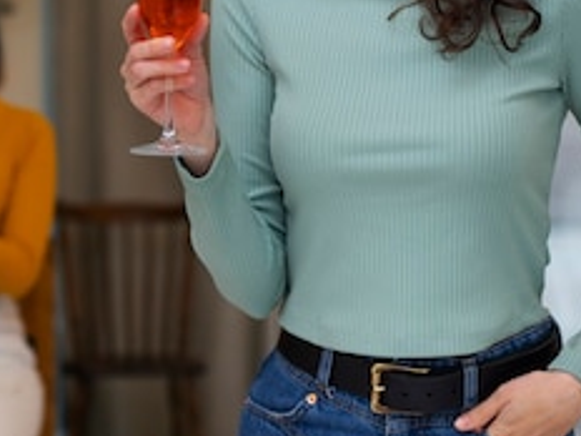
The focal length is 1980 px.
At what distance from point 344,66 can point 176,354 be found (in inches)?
156

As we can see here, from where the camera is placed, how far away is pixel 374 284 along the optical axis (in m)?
1.76

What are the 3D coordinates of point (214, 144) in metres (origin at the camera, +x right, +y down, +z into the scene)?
(-0.07, -0.07, 1.79)

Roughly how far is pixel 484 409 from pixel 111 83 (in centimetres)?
419

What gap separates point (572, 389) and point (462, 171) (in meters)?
0.22

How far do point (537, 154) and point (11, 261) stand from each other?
6.22 ft

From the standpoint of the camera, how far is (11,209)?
3.66m

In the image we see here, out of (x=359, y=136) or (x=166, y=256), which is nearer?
(x=359, y=136)

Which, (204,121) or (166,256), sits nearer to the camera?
(204,121)

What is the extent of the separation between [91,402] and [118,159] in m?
0.74

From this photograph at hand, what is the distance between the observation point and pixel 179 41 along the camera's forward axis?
1762 millimetres

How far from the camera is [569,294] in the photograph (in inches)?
254

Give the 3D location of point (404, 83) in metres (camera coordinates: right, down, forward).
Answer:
(0.10, -0.12, 1.76)

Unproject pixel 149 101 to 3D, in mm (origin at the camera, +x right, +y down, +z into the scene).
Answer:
(-124, -102, 1727)

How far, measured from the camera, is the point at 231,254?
1853mm

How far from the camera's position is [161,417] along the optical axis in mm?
5984

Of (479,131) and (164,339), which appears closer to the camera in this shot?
(479,131)

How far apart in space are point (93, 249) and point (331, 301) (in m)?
4.04

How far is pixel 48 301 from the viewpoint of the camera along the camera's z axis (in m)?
3.85

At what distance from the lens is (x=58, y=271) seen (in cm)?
597

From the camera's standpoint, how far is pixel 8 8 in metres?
5.94
